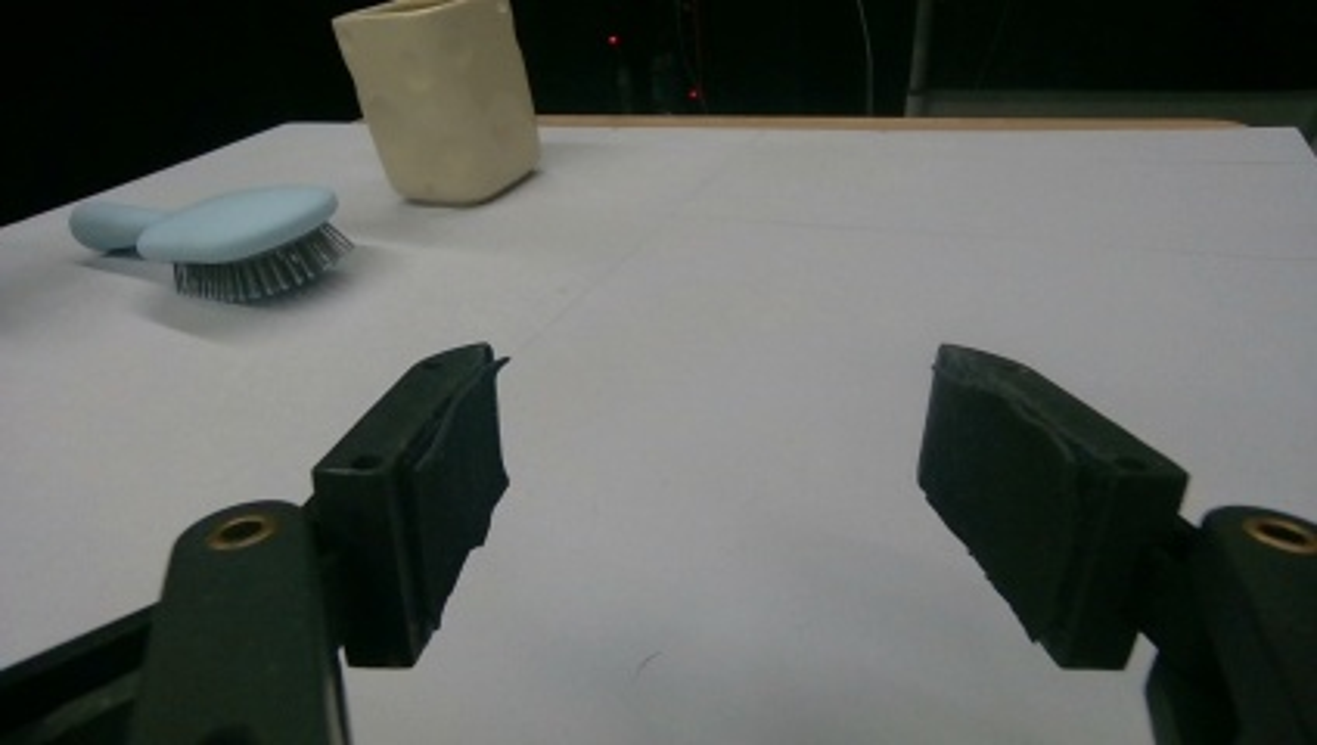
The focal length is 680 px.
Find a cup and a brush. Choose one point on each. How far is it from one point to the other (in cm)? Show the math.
Cup: at (433, 54), depth ≈ 35.4 cm
Brush: at (250, 243), depth ≈ 29.6 cm
Offset across the image ≈ 12.7 cm
Depth offset = 35.4 - 29.6 = 5.8 cm
Total distance = sqrt(offset across the image^2 + depth offset^2) = sqrt(12.7^2 + 5.8^2) = 14.0 cm
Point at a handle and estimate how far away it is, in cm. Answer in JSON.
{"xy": [107, 225], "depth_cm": 39.4}
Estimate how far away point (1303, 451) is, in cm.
17.6
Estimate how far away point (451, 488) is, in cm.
8.0
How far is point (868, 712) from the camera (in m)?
0.135
